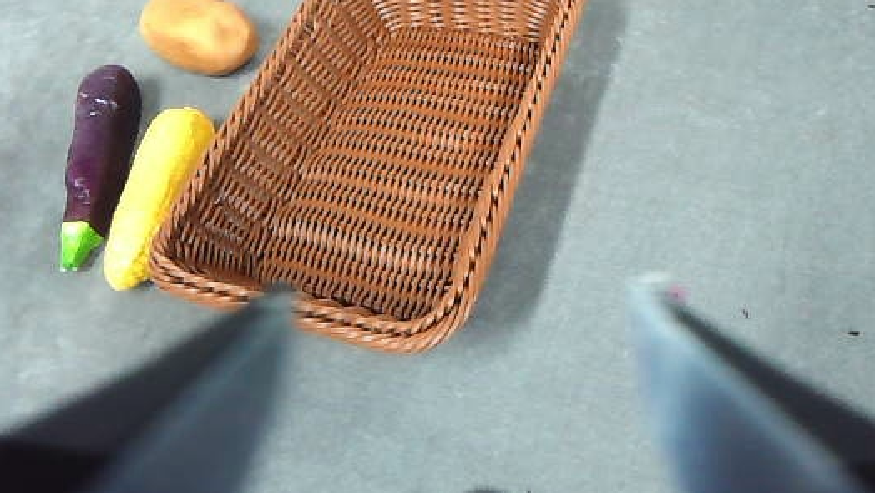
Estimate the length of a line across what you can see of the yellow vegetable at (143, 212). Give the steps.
Actual span ≈ 12.2 cm
Edges: (110, 284), (190, 110)
Span in pixels = sqrt((190 - 110)^2 + (284 - 110)^2) = 192 px
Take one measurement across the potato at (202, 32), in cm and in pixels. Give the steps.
Actual span ≈ 8.4 cm
Edges: (145, 4), (251, 57)
Span in pixels = sqrt((251 - 145)^2 + (57 - 4)^2) = 119 px
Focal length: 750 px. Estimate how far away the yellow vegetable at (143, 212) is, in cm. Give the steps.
Distance = focal length * actual span / span in pixels = 750 * 12.2 / 192 = 47.7 cm
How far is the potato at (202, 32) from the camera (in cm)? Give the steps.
Distance = focal length * actual span / span in pixels = 750 * 8.4 / 119 = 52.9 cm
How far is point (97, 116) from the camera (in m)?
0.525
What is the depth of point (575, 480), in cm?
36.7
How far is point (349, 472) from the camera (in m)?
0.387
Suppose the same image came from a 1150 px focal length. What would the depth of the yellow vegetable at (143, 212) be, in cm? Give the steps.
Distance = focal length * actual span / span in pixels = 1150 * 12.2 / 192 = 73.1 cm
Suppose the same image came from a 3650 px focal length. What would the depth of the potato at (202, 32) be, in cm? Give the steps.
Distance = focal length * actual span / span in pixels = 3650 * 8.4 / 119 = 257.6 cm
